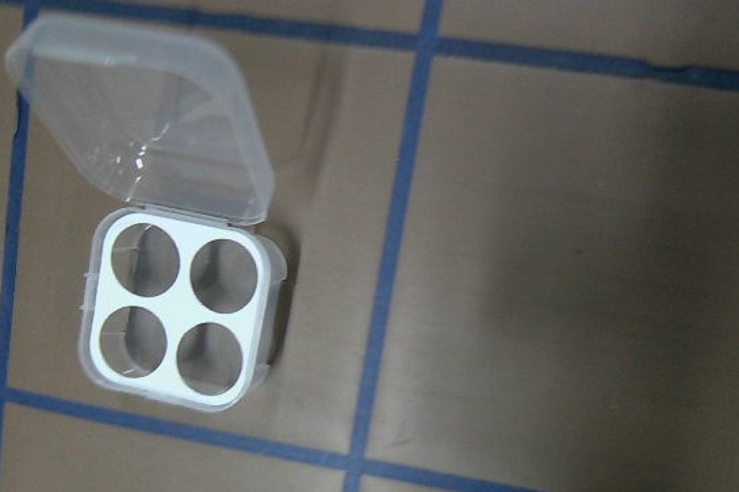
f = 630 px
Prompt: If I add a logo on one half, which half keeps it off the egg tray located at 183,287, right or left?
Response: right

Prompt: Say someone nudges the egg tray located at 183,287 straight away from the middle of the picture. Would it slide right or left?
Response: left

